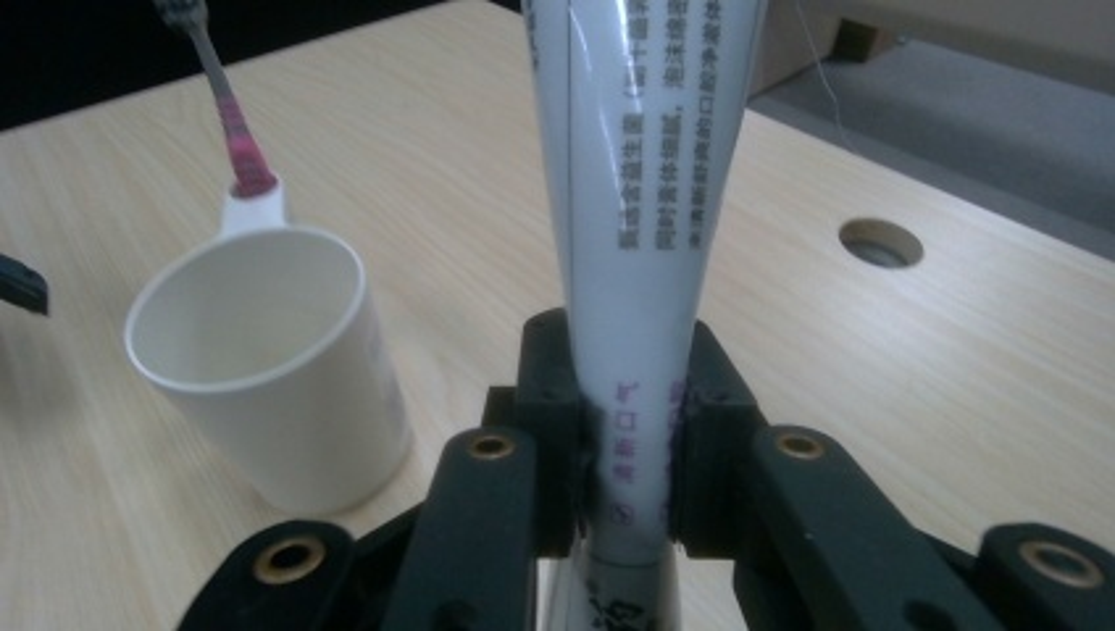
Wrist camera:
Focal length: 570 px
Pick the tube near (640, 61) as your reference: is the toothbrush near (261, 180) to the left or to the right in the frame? left
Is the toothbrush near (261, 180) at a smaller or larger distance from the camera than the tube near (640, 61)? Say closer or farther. farther
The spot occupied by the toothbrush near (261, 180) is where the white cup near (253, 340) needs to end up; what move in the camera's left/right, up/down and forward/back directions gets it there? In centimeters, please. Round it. right by 0, up by 7 and back by 0
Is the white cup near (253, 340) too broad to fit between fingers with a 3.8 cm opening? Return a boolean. true
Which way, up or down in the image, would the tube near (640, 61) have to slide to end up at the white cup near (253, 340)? down
